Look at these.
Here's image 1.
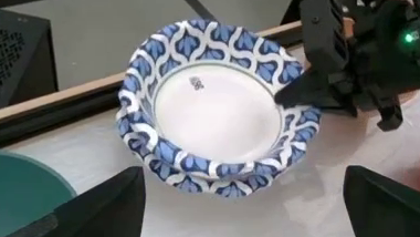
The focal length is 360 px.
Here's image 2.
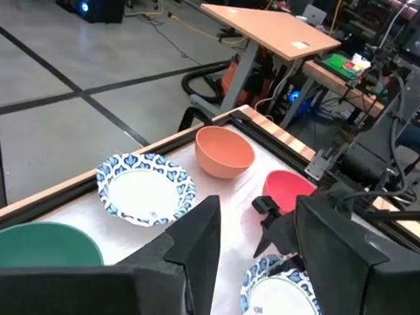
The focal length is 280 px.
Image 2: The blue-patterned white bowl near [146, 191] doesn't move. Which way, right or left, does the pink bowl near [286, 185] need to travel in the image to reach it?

left

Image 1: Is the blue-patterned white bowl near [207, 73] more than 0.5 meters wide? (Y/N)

N

